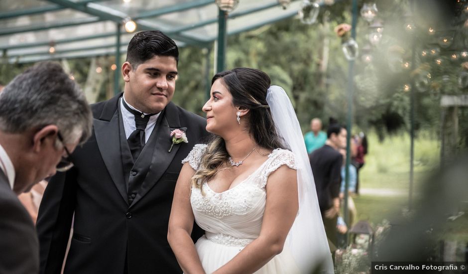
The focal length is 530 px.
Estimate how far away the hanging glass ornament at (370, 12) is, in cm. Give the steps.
Edge pixels: (369, 3), (369, 22)
Physical size ≈ 4.6 cm
Size in the image = 22 − 3 = 19 px
Depth = focal length × physical size / size in the image = 530 × 4.6 / 19 = 128.3 cm
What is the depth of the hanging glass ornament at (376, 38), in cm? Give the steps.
Edge pixels: (375, 31), (375, 45)
Physical size ≈ 6.1 cm
Size in the image = 45 − 31 = 14 px
Depth = focal length × physical size / size in the image = 530 × 6.1 / 14 = 230.9 cm
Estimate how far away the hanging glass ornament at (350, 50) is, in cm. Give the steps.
Edge pixels: (350, 38), (350, 60)
Physical size ≈ 37.6 cm
Size in the image = 60 − 38 = 22 px
Depth = focal length × physical size / size in the image = 530 × 37.6 / 22 = 905.8 cm
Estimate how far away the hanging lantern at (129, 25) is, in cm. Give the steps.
Edge pixels: (128, 17), (128, 32)
Physical size ≈ 23.2 cm
Size in the image = 32 − 17 = 15 px
Depth = focal length × physical size / size in the image = 530 × 23.2 / 15 = 819.7 cm
